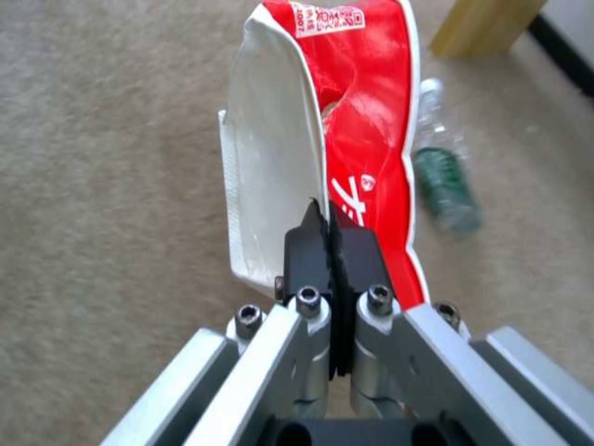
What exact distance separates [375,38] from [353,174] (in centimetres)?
5.9

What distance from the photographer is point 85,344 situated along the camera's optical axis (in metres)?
0.156

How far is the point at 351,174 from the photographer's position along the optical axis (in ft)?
0.488

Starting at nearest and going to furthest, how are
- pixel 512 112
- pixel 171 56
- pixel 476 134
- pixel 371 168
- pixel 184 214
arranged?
pixel 371 168
pixel 184 214
pixel 171 56
pixel 476 134
pixel 512 112

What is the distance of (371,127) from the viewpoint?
0.505 ft

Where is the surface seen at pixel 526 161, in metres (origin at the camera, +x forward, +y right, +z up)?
(0.456, 0.359, 0.073)

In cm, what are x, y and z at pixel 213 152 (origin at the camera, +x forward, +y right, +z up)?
(23.8, -6.5, 4.3)

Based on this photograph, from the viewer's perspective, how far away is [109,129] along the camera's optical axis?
0.695 feet

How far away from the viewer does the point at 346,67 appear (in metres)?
0.155

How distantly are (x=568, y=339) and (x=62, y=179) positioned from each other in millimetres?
461

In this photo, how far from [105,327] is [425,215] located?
279mm

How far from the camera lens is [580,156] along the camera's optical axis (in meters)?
0.564

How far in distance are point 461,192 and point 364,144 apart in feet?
0.627

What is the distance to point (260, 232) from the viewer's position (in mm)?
160

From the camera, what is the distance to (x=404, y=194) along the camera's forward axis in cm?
15.3

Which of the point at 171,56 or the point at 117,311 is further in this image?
the point at 171,56

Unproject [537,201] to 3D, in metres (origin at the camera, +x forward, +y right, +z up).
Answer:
(0.412, 0.340, 0.024)

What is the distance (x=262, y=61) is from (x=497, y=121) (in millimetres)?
491

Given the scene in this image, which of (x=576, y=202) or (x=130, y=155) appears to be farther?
(x=576, y=202)

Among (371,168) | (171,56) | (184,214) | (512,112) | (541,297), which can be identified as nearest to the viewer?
(371,168)

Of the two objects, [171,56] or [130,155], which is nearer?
[130,155]

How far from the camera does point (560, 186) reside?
465 mm

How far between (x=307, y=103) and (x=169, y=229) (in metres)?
0.121
